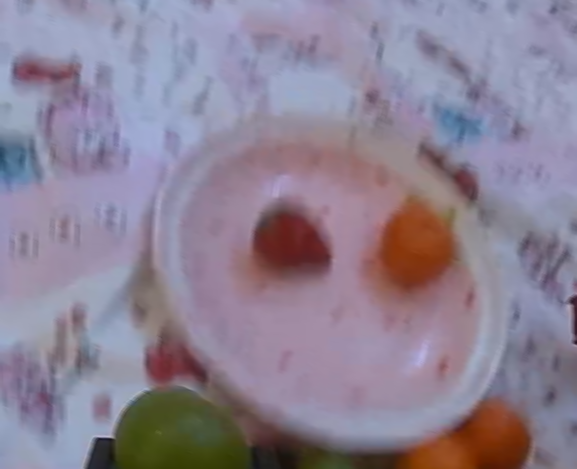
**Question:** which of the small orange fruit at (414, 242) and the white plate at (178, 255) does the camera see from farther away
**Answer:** the small orange fruit

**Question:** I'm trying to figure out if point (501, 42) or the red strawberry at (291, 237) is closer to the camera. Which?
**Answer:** the red strawberry at (291, 237)

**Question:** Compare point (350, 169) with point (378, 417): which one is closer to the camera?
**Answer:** point (378, 417)

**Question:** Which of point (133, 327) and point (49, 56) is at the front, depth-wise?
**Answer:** point (133, 327)

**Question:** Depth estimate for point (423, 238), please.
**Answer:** ~11.2in

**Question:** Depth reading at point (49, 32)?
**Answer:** ~12.8in

